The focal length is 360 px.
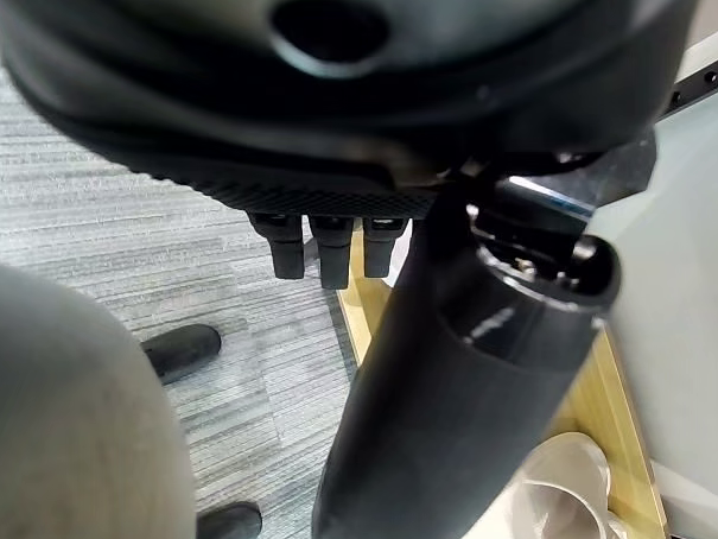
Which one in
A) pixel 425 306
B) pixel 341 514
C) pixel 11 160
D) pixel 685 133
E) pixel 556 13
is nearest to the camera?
pixel 556 13

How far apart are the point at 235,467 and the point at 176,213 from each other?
1.269 ft

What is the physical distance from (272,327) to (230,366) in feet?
0.273

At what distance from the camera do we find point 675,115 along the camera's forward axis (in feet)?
1.159

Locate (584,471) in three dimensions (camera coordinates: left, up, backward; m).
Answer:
(-0.243, -0.218, -0.369)

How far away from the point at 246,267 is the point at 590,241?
1.843ft

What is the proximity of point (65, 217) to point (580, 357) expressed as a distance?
2.045 ft

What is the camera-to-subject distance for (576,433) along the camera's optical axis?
386 millimetres

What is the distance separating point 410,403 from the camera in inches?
2.67

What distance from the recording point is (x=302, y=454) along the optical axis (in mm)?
575

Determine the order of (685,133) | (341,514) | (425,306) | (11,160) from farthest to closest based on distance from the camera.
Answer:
(11,160), (685,133), (341,514), (425,306)

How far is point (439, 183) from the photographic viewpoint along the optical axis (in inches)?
2.48

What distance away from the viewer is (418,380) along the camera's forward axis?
0.215 feet

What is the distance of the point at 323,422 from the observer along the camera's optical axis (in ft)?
1.951

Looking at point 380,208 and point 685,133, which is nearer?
point 380,208

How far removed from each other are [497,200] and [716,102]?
0.440 metres

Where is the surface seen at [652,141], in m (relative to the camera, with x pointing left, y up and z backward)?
(-0.050, 0.022, -0.059)

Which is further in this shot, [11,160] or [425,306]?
[11,160]

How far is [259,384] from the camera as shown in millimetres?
564

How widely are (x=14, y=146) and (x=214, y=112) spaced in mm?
631

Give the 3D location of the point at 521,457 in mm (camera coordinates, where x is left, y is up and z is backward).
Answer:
(-32, -38, -69)

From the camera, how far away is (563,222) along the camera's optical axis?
0.060 meters

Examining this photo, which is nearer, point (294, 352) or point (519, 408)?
point (519, 408)
